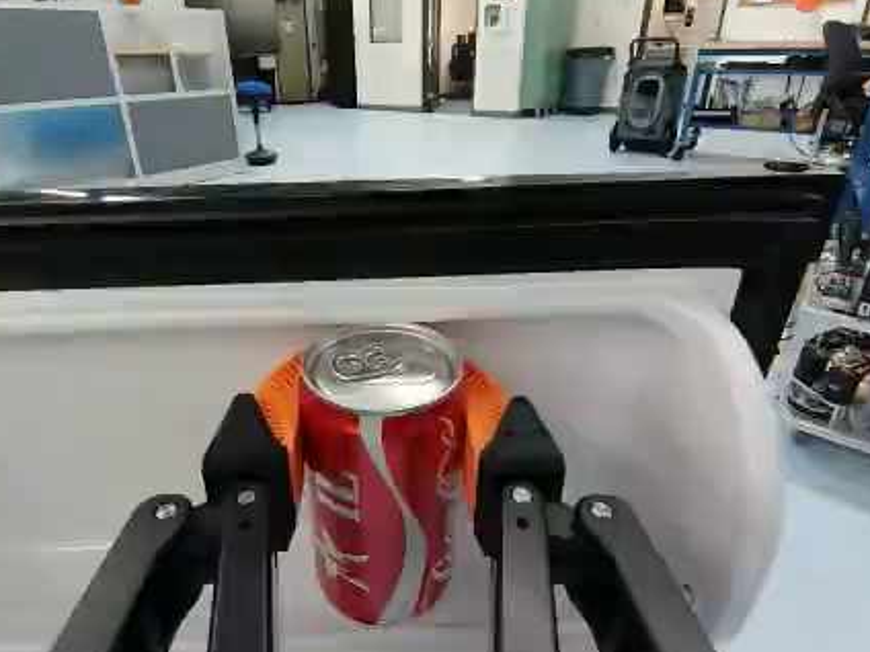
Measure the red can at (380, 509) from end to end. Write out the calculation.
True size: about 9.7 cm
Edge pixels: (380, 327), (380, 624)
Size in the image = 624 - 327 = 297 px
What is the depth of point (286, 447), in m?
0.131
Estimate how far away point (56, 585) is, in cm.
21.5
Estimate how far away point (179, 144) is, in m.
3.645
